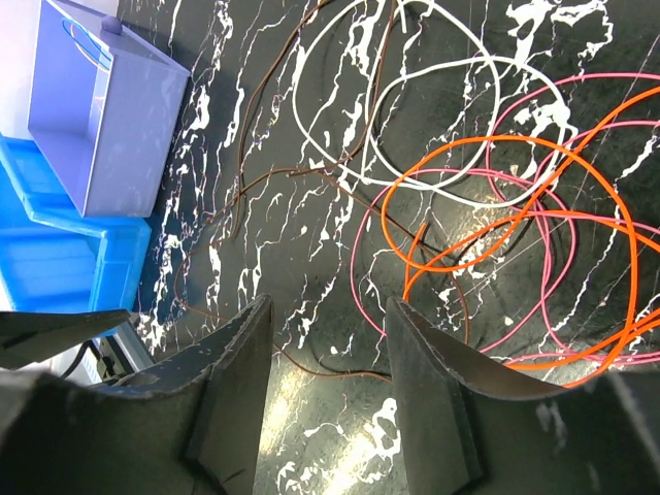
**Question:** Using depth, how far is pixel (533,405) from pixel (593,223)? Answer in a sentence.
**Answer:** Taking depth into account, pixel (533,405) and pixel (593,223) are 17.2 centimetres apart.

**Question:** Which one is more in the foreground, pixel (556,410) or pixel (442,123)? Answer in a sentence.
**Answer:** When pixel (556,410) and pixel (442,123) are compared by distance to the camera, the closer is pixel (556,410).

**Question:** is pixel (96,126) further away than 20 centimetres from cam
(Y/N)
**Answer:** Y

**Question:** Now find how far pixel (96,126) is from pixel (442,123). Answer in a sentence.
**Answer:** The distance separating pixel (442,123) and pixel (96,126) is roughly 50.4 centimetres.

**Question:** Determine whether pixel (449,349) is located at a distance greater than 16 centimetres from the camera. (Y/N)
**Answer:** N

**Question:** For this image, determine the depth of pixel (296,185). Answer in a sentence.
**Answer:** Pixel (296,185) sits 30.5 centimetres from the camera.

